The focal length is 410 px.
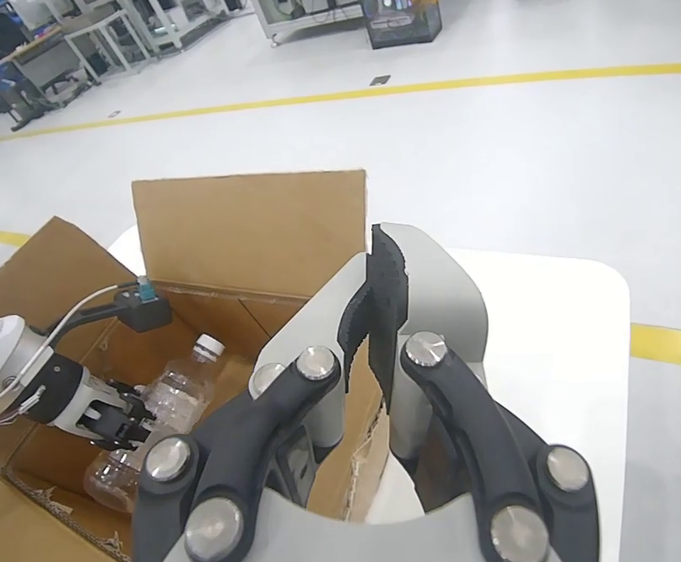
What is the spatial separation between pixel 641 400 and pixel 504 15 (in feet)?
8.813

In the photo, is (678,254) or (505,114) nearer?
(678,254)

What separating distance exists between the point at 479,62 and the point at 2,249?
3.059 meters

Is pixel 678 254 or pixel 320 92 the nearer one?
pixel 678 254

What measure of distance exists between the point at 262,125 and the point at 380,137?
89.0cm

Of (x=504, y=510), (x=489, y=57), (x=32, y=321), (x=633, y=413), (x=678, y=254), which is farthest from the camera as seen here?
(x=489, y=57)

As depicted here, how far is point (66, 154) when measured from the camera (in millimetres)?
3263

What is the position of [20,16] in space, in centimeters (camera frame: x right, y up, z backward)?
(-326.8, 267.0, -397.0)

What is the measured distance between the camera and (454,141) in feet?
5.816

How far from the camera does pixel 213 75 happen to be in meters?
3.423

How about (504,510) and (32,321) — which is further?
(32,321)

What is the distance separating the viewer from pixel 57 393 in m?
0.358

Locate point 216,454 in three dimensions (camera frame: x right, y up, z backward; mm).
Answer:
(-21, -29, -72)

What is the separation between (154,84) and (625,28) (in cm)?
383.0

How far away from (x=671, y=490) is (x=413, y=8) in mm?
2820

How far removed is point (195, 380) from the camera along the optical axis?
0.456 m

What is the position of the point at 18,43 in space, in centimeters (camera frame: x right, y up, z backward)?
(-336.9, 245.6, -411.1)

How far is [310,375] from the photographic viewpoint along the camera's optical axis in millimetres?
84

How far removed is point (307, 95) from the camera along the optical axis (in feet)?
8.394

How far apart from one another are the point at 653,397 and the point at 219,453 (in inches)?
44.58

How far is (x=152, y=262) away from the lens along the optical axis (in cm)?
49.6

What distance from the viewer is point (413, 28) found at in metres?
2.544

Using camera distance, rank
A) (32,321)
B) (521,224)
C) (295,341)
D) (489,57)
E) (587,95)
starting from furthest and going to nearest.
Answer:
(489,57) → (587,95) → (521,224) → (32,321) → (295,341)
